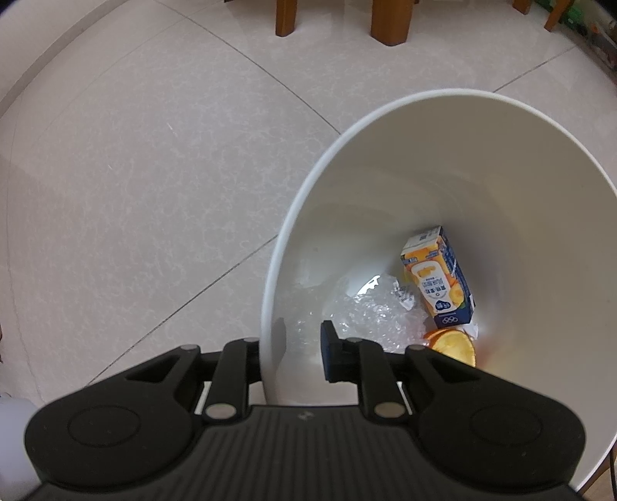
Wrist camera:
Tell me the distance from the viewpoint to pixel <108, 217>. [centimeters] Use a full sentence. The estimated depth of pixel <108, 217> from the camera is 45.1cm.
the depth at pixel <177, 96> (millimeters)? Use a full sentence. From where the picture was taken, pixel <177, 96> is about 517mm away.
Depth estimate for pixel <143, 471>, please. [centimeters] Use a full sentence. Looking through the camera, pixel <143, 471> is about 4.0cm away.
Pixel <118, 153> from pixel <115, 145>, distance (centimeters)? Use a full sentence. The Euclidean distance from pixel <118, 153> to pixel <115, 145> measures 3.6cm.
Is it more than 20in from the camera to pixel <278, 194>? No.
